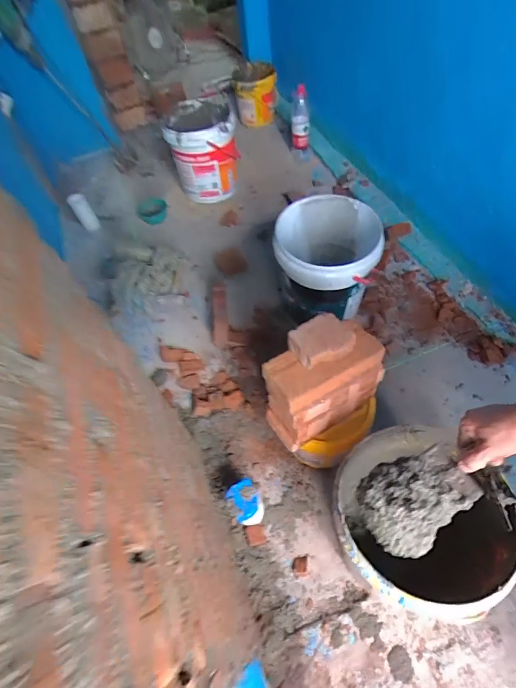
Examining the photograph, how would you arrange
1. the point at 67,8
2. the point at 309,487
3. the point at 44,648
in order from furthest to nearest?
the point at 67,8
the point at 309,487
the point at 44,648

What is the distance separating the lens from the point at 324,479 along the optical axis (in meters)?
1.042

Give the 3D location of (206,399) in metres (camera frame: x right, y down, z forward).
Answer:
(-0.163, 0.177, 1.163)

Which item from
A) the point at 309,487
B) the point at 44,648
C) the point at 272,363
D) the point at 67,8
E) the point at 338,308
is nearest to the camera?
the point at 44,648

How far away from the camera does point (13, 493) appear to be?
21.2cm

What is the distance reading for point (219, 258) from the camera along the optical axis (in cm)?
134.7

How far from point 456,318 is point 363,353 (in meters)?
0.760

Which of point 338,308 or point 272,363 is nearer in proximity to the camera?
point 272,363

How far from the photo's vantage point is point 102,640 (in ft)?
0.811

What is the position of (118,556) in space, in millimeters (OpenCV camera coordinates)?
(-121, 185, 319)

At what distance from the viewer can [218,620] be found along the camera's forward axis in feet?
1.815

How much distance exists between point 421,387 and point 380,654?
0.715 m

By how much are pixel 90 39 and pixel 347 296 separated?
1.589 m

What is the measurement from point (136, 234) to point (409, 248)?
1189 mm

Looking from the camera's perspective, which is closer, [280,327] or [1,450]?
[1,450]

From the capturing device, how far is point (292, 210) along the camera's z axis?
3.653ft

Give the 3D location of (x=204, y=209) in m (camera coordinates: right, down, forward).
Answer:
(-0.255, -0.638, 1.731)

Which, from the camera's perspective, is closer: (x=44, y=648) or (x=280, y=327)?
(x=44, y=648)

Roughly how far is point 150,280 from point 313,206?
0.633 meters

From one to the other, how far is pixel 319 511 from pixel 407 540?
49.4 cm

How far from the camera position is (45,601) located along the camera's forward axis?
21.0cm

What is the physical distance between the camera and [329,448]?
867 mm

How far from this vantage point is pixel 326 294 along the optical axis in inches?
43.08
